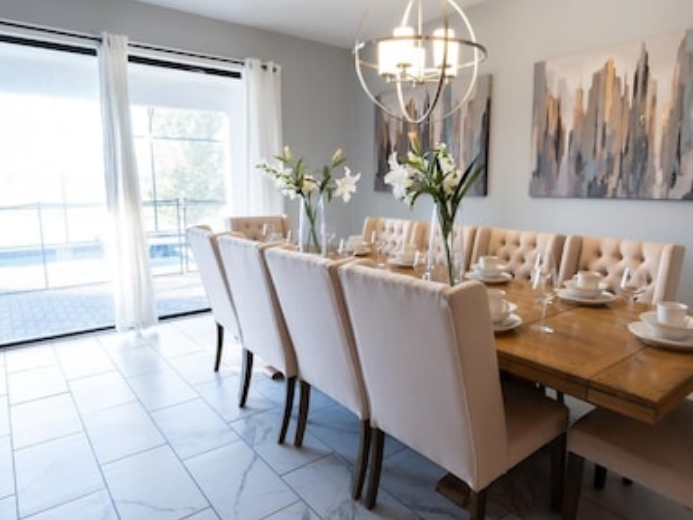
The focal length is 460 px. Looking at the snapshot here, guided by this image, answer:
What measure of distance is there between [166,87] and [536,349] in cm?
396

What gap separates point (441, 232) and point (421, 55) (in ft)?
2.92

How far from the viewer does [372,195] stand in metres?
4.99

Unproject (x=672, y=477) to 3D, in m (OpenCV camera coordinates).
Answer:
(0.95, 0.63, 1.27)

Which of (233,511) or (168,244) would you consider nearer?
(233,511)

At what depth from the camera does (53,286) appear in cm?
534

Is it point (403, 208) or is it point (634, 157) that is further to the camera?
point (403, 208)

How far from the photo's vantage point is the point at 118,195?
3793 millimetres

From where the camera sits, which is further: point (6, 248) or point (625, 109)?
point (6, 248)

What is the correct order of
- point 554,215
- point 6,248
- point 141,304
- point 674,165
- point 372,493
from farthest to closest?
1. point 6,248
2. point 141,304
3. point 554,215
4. point 674,165
5. point 372,493

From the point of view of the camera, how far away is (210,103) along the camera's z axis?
4.46 meters

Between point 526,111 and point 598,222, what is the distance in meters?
1.00

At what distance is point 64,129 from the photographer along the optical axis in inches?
164

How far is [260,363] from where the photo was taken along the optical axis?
3262mm

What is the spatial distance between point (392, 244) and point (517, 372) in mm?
2099

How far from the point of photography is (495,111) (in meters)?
3.56

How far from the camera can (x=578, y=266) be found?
2373 mm

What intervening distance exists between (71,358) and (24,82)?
2.10m

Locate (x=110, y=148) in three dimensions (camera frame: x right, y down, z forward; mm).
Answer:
(-1784, -857, 3737)

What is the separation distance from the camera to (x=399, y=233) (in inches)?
138

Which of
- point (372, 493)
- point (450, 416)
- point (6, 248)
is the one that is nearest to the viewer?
point (450, 416)

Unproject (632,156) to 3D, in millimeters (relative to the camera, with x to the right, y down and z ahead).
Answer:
(1781, -643, 2706)

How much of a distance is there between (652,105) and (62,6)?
13.4ft
